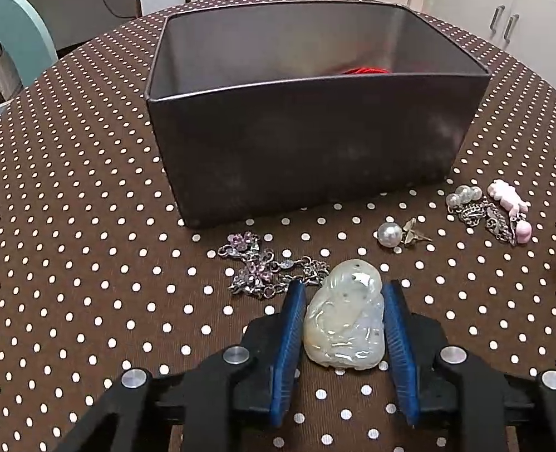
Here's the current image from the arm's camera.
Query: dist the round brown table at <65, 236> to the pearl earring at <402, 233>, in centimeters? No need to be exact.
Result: Approx. 17 cm.
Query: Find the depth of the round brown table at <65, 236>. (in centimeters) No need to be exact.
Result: Approx. 15 cm.
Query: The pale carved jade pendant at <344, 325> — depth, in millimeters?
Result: Approx. 114 mm.
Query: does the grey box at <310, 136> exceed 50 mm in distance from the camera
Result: Yes.
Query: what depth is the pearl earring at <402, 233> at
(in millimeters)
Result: Approx. 142 mm.
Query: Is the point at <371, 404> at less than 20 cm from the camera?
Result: Yes.
